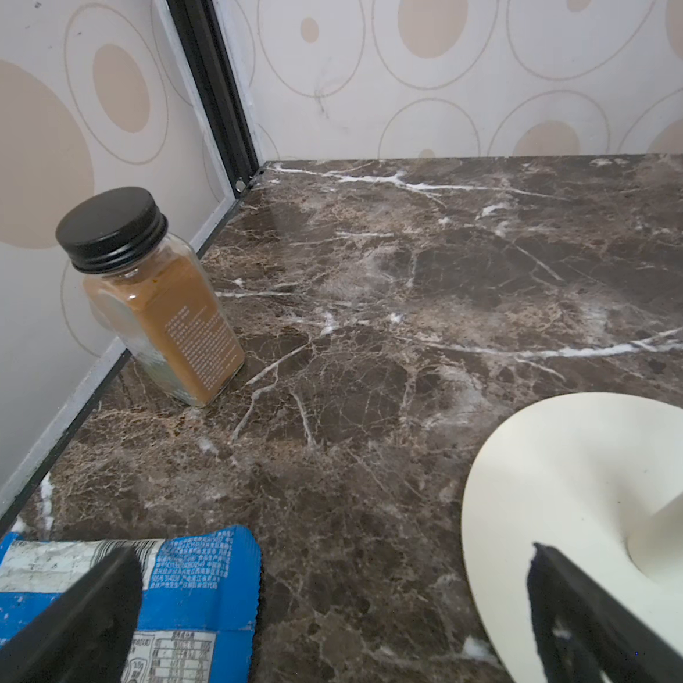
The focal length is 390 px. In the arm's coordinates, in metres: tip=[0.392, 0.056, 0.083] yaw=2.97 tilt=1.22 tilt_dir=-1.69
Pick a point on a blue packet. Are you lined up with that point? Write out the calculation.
Blue packet: at (201, 572)
Spot straight below the gripper: (363, 630)
Offset right in the picture: about -0.065 m
Offset up in the picture: about 0.018 m
Picture right, in the arm's axes = (cos(yaw), sin(yaw)) = (cos(2.97), sin(2.97)) = (-0.985, 0.171)
Picture up, in the arm's axes = (-sin(yaw), cos(yaw)) = (-0.171, -0.985)
Move = offset right * picture right + offset up * picture up = -0.065 * (-0.985, 0.171) + 0.018 * (-0.171, -0.985) = (0.061, -0.029) m
Target = tip + move = (0.392, 0.056) + (0.061, -0.029) = (0.453, 0.027) m
Length of the move = sqrt(0.061^2 + (-0.029)^2) = 0.068 m
Lined up (within 0.02 m)? 0.068 >= 0.02, so no
